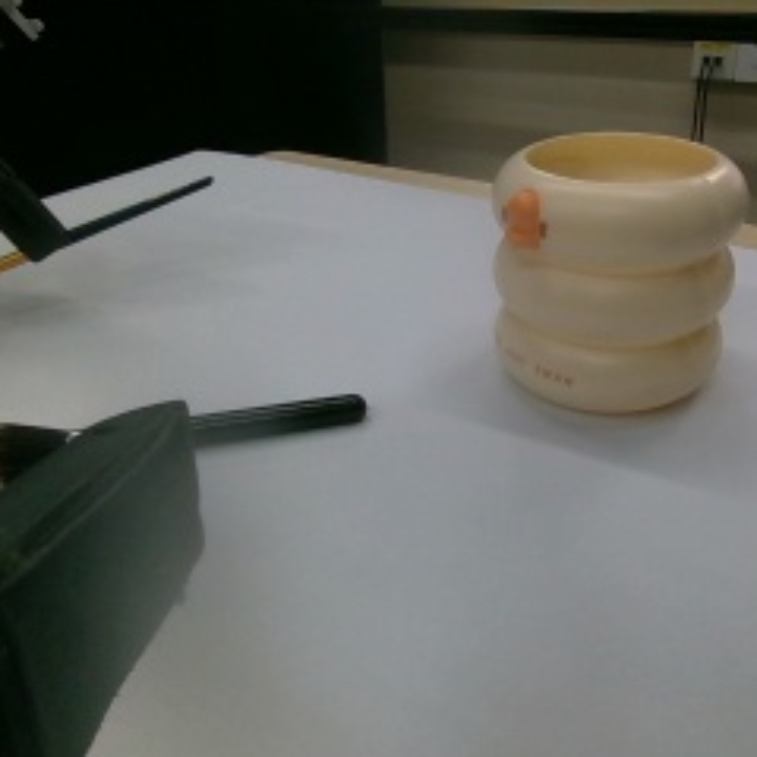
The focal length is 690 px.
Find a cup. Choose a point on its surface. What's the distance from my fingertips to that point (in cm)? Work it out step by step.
Where the fingertips would meet: at (523, 429), depth ≈ 11.2 cm
Cup: at (619, 206), depth ≈ 24.3 cm
Ahead = object depth - fingertip depth = 24.3 - 11.2 = 13.1 cm
Right of the fingertips ≈ 4.5 cm
Down from the fingertips ≈ -6.9 cm
Straight-line distance = √(ahead² + right² + down²) = √(13.1² + 4.5² + (-6.9)²) = 15.5 cm
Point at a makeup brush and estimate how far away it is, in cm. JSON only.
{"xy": [20, 446], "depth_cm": 26.4}
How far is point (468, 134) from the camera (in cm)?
175.1
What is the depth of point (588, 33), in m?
1.132
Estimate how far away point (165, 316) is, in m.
0.386
